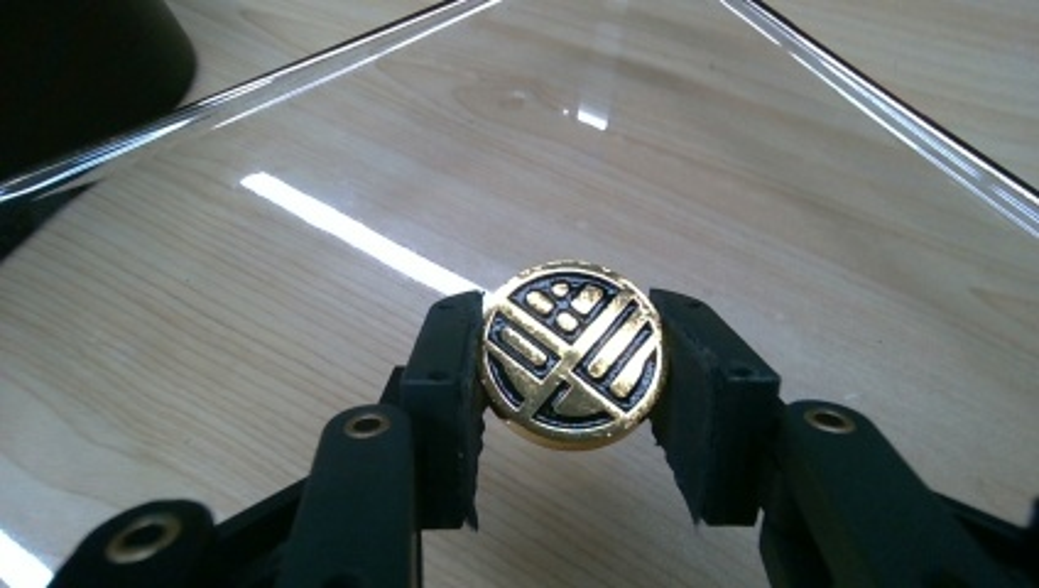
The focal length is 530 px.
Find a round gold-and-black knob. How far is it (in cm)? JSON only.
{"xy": [572, 354], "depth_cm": 8.9}
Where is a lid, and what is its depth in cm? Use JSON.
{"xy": [368, 184], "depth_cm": 18.3}
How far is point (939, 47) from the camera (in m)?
0.201
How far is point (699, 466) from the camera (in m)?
0.075
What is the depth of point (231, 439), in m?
0.144
